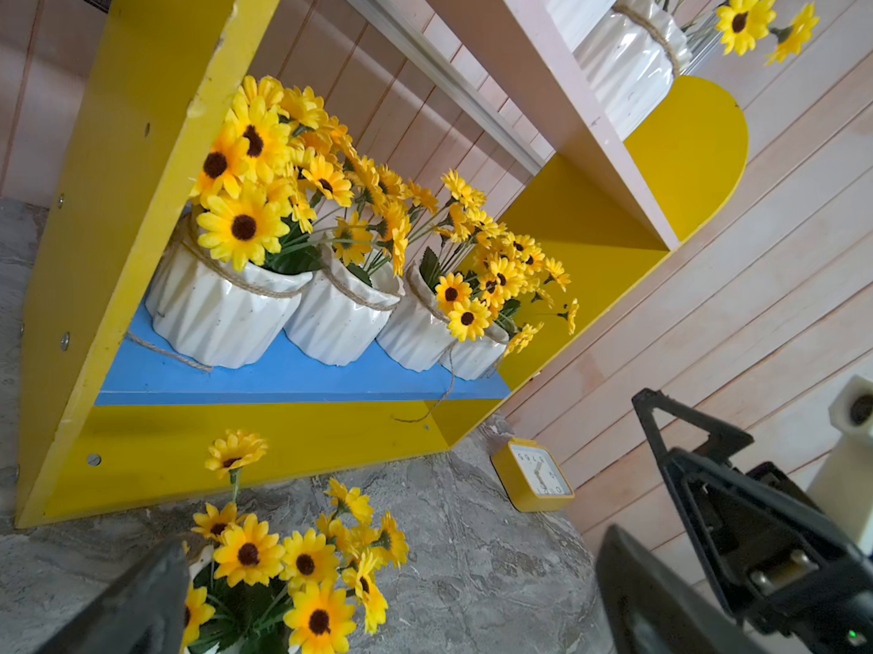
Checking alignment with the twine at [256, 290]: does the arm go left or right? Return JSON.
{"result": "left"}
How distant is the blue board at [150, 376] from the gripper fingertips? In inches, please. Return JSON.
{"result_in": 8.2}
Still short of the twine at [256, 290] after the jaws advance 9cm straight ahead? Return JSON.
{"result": true}
